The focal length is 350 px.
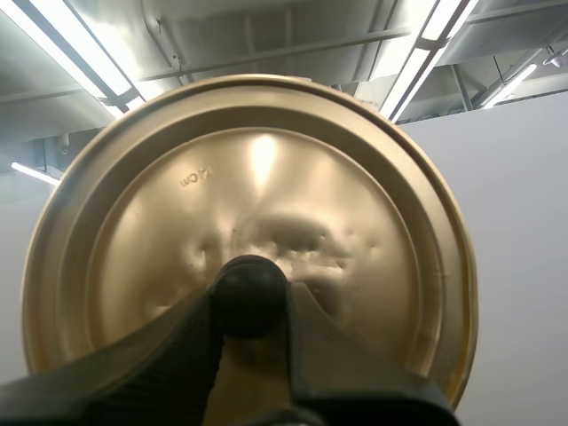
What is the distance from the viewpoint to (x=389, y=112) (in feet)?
9.67

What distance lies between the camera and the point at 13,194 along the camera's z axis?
10.294ft

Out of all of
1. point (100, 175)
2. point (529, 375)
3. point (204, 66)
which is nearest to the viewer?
point (100, 175)

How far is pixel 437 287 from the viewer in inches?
5.66

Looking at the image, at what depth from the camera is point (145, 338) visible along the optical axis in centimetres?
8.2

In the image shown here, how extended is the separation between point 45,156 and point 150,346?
379.2 cm

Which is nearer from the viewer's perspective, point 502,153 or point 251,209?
point 251,209

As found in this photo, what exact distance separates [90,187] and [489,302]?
15.11 inches

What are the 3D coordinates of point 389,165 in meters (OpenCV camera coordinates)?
(0.043, -0.020, 0.151)

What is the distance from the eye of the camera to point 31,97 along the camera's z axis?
6.999 feet

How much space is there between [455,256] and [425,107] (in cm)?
408.9

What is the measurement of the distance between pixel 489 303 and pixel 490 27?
2.62 meters

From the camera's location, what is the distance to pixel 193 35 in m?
1.89

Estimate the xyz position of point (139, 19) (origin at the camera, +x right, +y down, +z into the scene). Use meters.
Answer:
(-0.757, -0.967, 1.718)

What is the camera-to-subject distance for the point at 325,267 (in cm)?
14.9

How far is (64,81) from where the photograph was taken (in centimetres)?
203.4

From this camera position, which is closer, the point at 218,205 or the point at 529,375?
the point at 218,205

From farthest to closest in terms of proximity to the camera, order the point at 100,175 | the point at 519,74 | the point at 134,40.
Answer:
the point at 519,74 > the point at 134,40 > the point at 100,175

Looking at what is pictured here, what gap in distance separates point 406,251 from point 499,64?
13.416 feet

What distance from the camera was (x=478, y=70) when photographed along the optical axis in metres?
3.62

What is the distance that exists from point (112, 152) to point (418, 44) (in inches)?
92.38

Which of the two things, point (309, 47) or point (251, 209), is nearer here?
point (251, 209)

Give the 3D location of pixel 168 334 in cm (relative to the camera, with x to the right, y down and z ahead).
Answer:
(-3.0, 3.0, 8.4)
